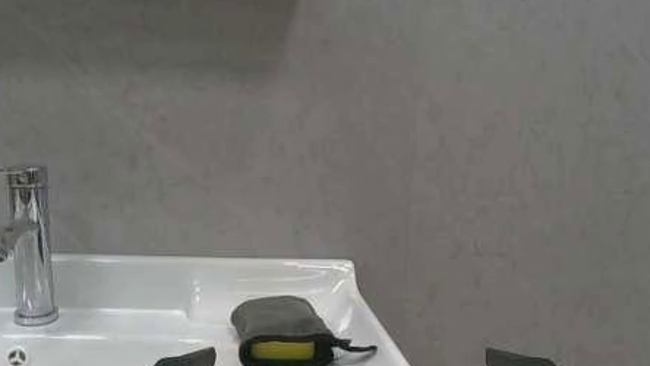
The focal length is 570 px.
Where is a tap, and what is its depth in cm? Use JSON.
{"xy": [19, 232], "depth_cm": 63.9}
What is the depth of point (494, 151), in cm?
82.4
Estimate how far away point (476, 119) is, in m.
0.813
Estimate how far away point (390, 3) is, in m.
0.774
